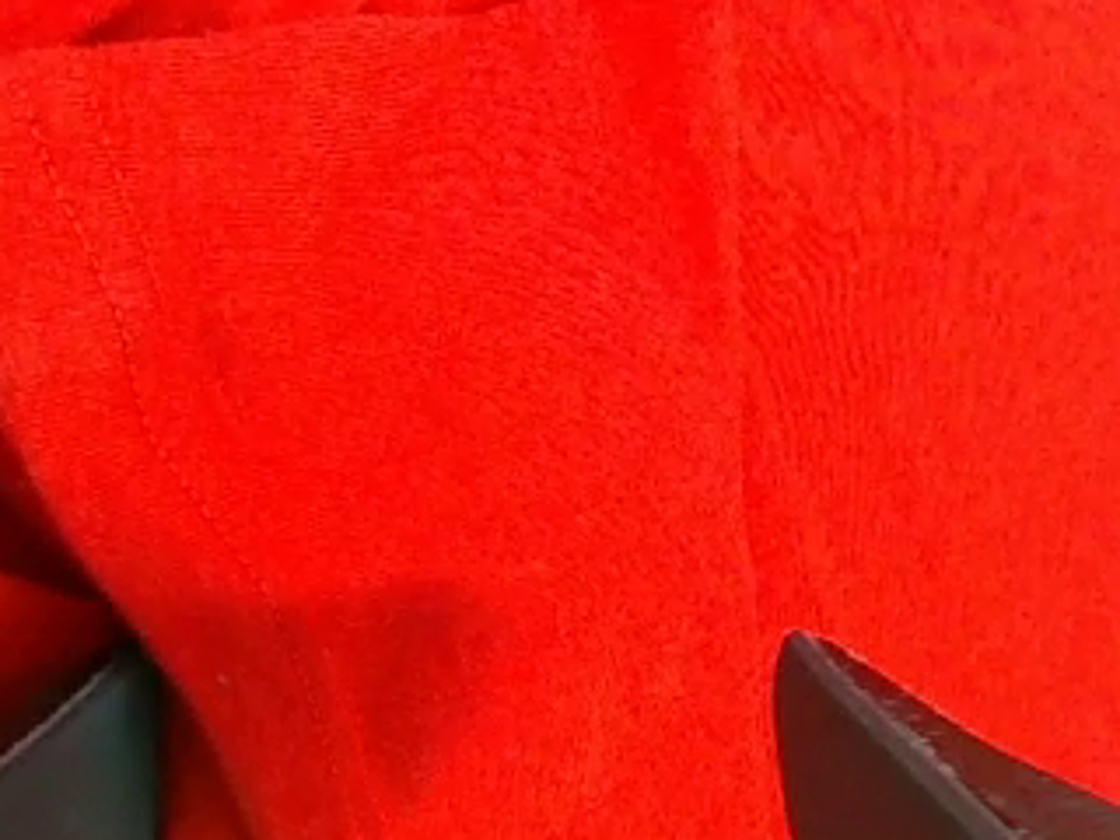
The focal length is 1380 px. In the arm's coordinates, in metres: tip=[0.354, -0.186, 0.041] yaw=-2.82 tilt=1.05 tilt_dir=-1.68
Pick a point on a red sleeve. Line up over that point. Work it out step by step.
Red sleeve: pixel (411, 530)
Spot straight below the gripper: (350, 655)
Offset right in the image ≈ 0.009 m
Offset up in the image ≈ 0.015 m
Image right, in the arm's axes = (cos(yaw), sin(yaw)) = (cos(-2.82), sin(-2.82)) = (-0.949, -0.316)
Image up, in the arm's axes = (-sin(yaw), cos(yaw)) = (0.316, -0.949)
Move = offset right × image right + offset up × image up = 0.009 × (-0.949, -0.316) + 0.015 × (0.316, -0.949) = (-0.004, -0.017) m
Goal = tip + move = (0.354, -0.186) + (-0.004, -0.017) = (0.350, -0.203) m
Length of the move = √((-0.004)² + (-0.017)²) = 0.017 m
Lined up to begin with (within 0.02 m)? 0.017 < 0.02, so yes
